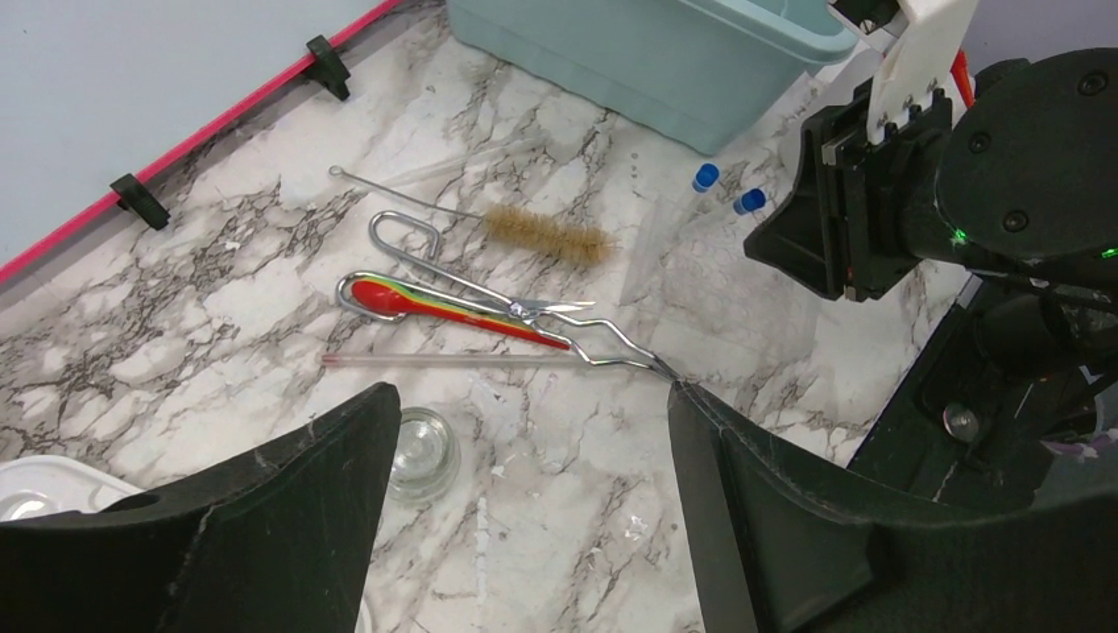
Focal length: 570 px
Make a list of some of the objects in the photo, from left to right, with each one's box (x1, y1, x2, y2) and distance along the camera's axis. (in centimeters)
white plastic tray: [0, 456, 373, 633]; 28.7 cm
black binder clip: [111, 173, 170, 229]; 32.8 cm
black binder clip: [303, 36, 351, 100]; 39.0 cm
glass stirring rod: [319, 352, 589, 368]; 35.1 cm
brown bristle test tube brush: [330, 165, 613, 268]; 39.8 cm
metal crucible tongs: [336, 211, 682, 381]; 35.9 cm
red plastic spoon: [351, 280, 570, 351]; 35.9 cm
light blue plastic bin: [447, 0, 857, 154]; 38.6 cm
clear tube with blue cap: [620, 164, 720, 306]; 44.5 cm
clear plastic bag: [632, 198, 820, 353]; 43.1 cm

